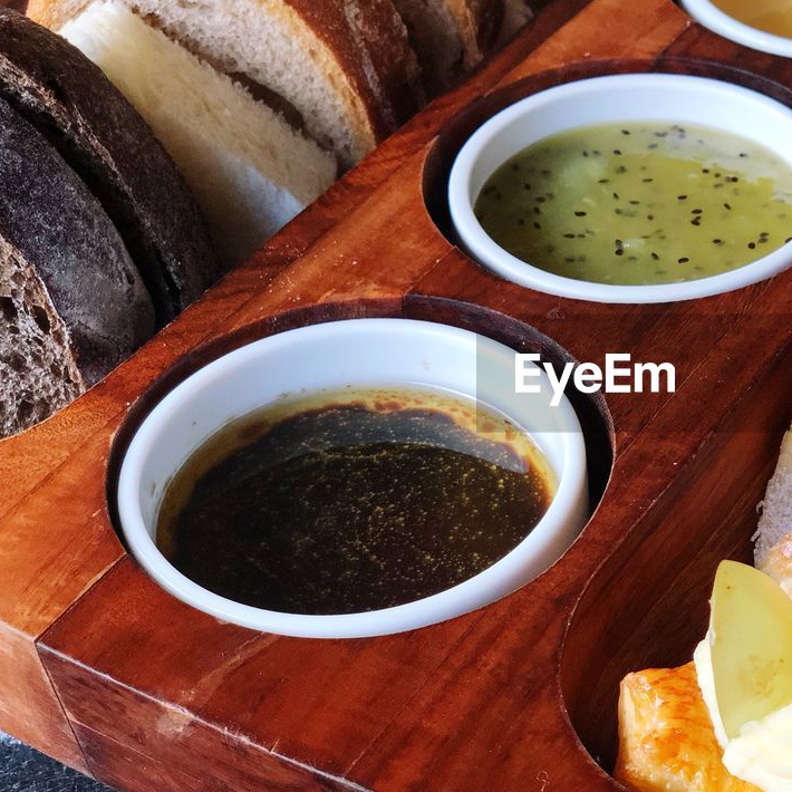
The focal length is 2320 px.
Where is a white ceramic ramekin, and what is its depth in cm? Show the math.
Position in the image: (351, 370)
Edge pixels: (124, 460), (582, 447)
Span in pixels = sqrt((582 - 124)^2 + (460 - 447)^2) = 458 px
True span ≈ 7.5 cm
Distance = focal length * true span / span in pixels = 2320 * 7.5 / 458 = 38.0 cm
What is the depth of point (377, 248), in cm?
40.5
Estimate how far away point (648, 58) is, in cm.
45.3
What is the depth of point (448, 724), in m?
0.333
